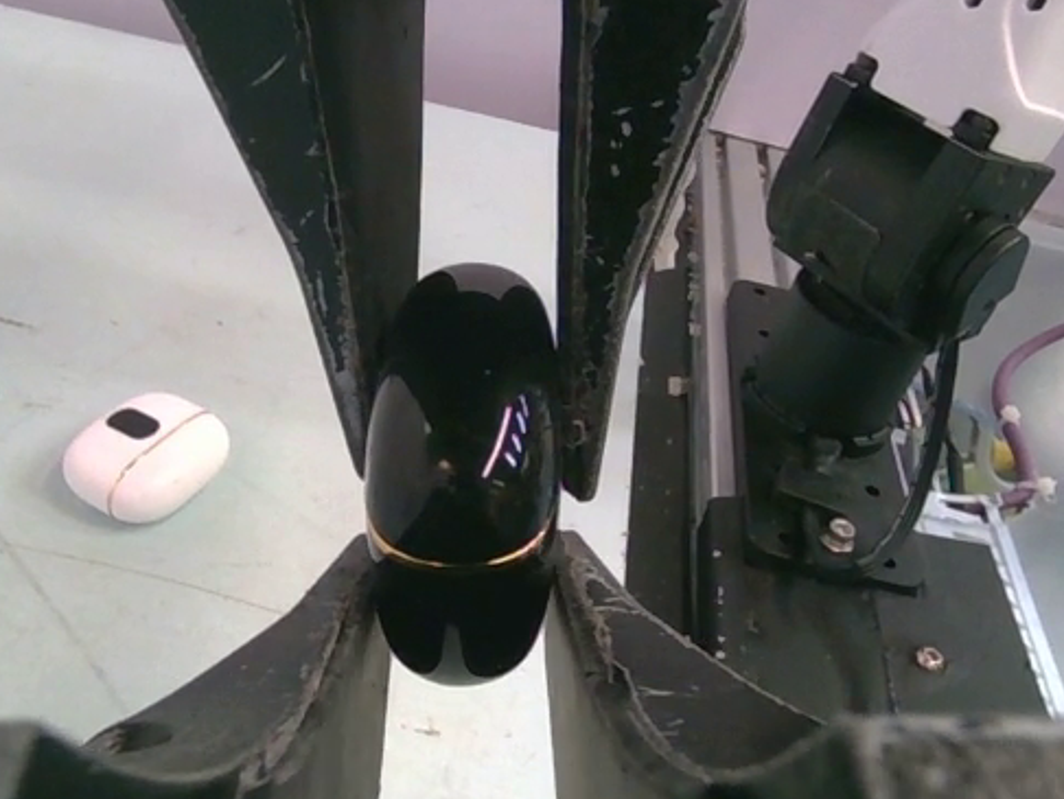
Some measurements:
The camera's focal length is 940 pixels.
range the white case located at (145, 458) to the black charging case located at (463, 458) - 23.8 cm
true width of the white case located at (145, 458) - 5.2 cm
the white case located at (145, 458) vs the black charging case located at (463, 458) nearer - the black charging case
